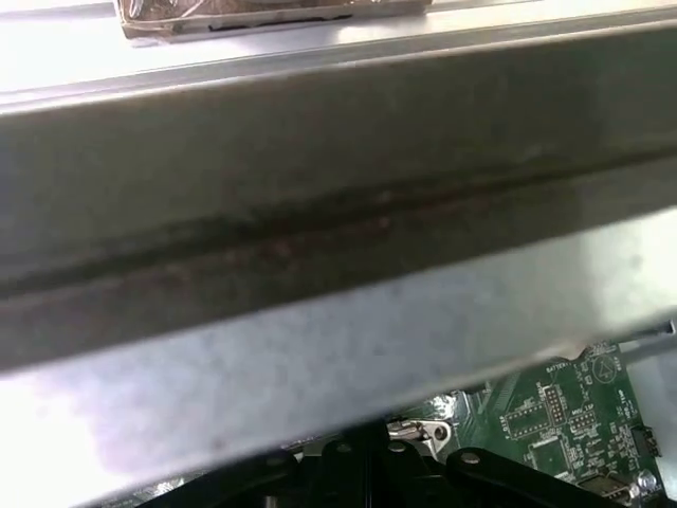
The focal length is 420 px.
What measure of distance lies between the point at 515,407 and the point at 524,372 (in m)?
0.02

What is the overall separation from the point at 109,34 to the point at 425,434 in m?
0.23

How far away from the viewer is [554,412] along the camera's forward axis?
0.18 metres

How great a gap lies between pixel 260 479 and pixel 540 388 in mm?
137

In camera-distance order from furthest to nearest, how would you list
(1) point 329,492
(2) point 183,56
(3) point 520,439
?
1. (2) point 183,56
2. (3) point 520,439
3. (1) point 329,492

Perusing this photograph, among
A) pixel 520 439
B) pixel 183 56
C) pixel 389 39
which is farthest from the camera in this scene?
pixel 389 39

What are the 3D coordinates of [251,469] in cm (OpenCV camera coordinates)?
(-2.0, 5.1, 10.1)

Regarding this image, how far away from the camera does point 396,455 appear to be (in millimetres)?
106

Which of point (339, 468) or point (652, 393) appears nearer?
point (339, 468)

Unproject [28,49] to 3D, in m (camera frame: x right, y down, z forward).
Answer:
(-0.140, -0.095, 0.188)

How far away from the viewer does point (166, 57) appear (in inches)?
7.85

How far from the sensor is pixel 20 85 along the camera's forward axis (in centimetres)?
18.5

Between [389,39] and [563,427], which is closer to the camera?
[563,427]

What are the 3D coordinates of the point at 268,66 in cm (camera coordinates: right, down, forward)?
(-3.4, -9.7, 21.0)

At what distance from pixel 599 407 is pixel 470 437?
6.4 cm

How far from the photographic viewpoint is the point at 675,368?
21.2 centimetres

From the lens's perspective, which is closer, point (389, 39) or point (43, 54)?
point (43, 54)

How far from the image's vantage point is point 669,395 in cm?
20.9

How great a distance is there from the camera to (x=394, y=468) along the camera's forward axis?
99 millimetres

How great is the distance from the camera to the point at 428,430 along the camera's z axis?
0.556ft

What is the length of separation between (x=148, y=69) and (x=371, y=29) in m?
0.12

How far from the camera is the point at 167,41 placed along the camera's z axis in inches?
7.89

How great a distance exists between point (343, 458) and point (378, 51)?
199mm
